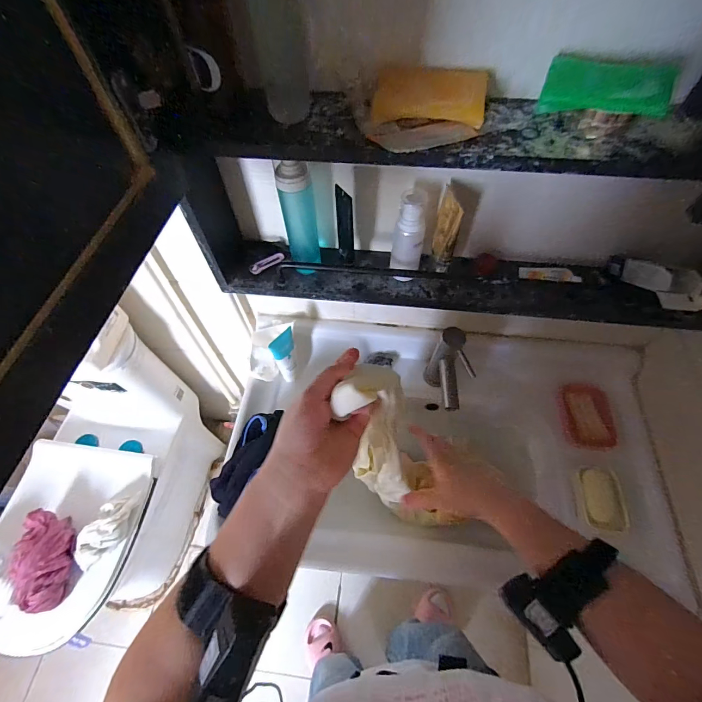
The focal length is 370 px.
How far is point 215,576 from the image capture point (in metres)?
0.261

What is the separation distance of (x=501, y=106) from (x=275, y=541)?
47.5 centimetres

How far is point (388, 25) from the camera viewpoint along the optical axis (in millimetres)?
353

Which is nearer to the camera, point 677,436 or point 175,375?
point 677,436

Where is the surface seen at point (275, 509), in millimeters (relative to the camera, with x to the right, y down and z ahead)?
(-57, 118, 272)

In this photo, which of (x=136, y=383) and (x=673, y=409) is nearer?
(x=673, y=409)

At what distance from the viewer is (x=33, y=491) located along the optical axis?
3.236 ft

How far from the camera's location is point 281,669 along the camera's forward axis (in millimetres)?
1099

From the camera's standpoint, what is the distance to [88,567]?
2.894 feet

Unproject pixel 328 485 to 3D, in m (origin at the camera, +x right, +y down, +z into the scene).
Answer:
(-0.018, 0.106, 0.287)

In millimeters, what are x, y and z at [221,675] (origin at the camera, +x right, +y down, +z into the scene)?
(-84, 209, 235)

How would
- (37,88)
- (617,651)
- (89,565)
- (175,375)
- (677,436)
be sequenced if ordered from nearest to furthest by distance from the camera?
(37,88) < (617,651) < (677,436) < (89,565) < (175,375)

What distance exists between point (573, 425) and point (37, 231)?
35.05 inches

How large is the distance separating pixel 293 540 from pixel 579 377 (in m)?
0.752

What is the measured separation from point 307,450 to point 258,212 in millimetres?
423

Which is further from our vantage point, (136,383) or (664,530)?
(136,383)

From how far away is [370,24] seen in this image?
0.353 meters

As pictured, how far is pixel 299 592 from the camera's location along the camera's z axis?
1217 mm

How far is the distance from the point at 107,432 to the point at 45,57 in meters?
1.058

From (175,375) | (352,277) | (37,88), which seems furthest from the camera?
(175,375)

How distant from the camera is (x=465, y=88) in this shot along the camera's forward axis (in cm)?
36.5

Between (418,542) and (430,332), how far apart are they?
1.565 feet

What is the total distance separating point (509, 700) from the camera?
309mm
